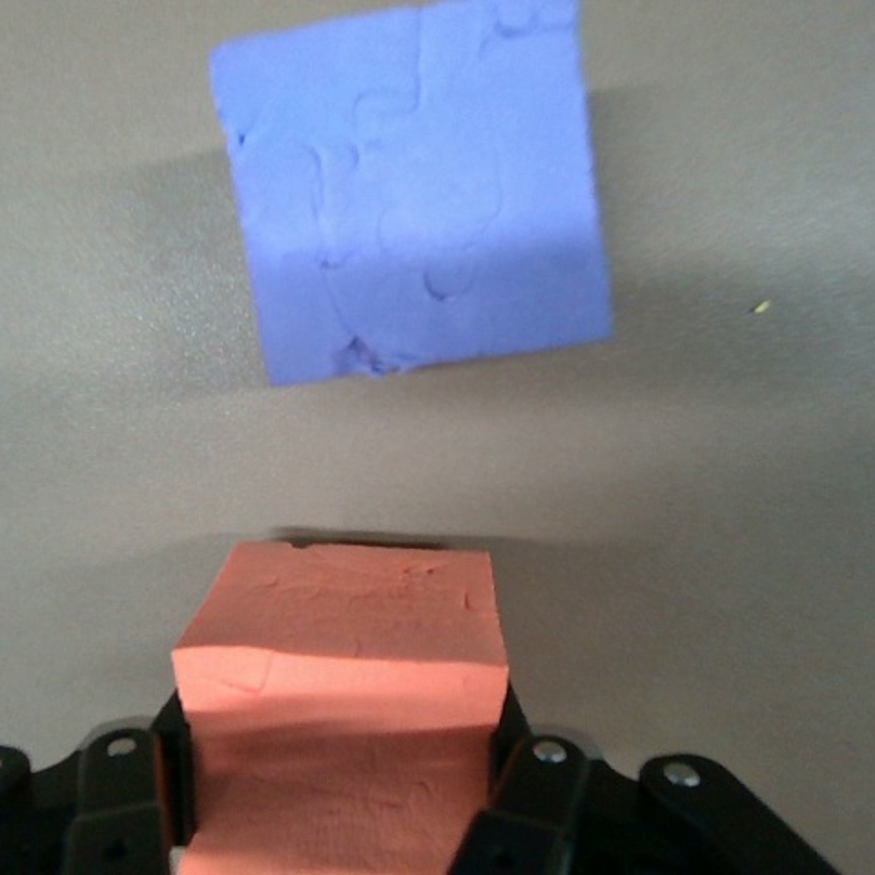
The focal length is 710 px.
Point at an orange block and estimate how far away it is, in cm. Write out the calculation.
Pixel: (343, 669)
Edges: (185, 709), (500, 709)
Size in the image = 500 − 185 = 315 px
True size ≈ 5.7 cm
Depth = focal length × true size ÷ size in the image = 710 × 5.7 ÷ 315 = 12.8 cm
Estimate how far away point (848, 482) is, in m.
0.179
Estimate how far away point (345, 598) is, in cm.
14.5
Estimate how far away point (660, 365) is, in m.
0.177
